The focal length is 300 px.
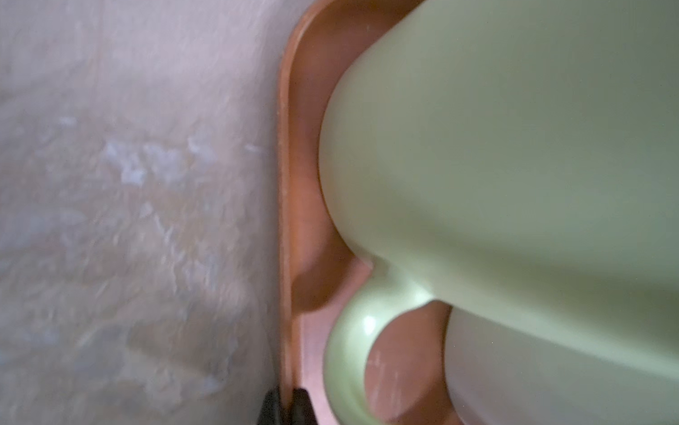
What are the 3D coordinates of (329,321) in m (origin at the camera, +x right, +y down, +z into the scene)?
(-0.005, 0.034, 0.103)

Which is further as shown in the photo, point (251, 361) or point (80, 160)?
point (251, 361)

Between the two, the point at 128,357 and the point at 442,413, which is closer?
the point at 128,357

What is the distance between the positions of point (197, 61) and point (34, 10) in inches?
1.64

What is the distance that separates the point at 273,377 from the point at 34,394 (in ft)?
0.218

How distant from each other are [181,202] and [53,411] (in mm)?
63

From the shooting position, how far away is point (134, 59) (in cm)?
7.6

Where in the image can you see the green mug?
[529,154]

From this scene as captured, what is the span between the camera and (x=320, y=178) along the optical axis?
3.97 inches

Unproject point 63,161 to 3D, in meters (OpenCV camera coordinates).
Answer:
(-0.074, -0.013, 0.070)

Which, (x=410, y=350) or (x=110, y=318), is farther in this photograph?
(x=410, y=350)

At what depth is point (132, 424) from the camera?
8.1 cm

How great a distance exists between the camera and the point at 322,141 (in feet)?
0.323

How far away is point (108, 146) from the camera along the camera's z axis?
0.074 meters

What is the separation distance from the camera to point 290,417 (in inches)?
3.15

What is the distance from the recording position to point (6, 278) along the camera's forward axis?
0.215 ft

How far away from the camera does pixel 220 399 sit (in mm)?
92

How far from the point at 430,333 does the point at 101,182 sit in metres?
0.119
